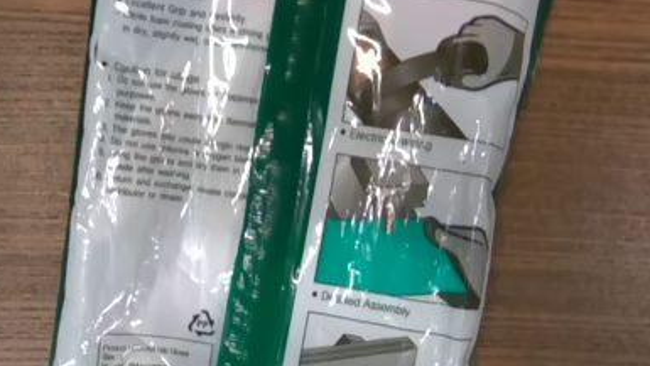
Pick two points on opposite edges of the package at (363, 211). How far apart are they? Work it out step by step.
Physical span ≈ 7.2 cm
Endpoints: (248, 193), (491, 233)
Span in pixels = √((491 - 248)² + (233 - 193)²) = 246 px
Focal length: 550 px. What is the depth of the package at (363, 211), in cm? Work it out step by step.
Distance from the camera = focal length · physical span / span in pixels = 550 · 7.2 / 246 = 16.1 cm
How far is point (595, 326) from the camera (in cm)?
17.9
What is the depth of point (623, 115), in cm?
17.3
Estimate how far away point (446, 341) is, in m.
0.160
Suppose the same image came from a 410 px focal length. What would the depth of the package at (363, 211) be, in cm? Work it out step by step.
Distance from the camera = focal length · physical span / span in pixels = 410 · 7.2 / 246 = 12.0 cm
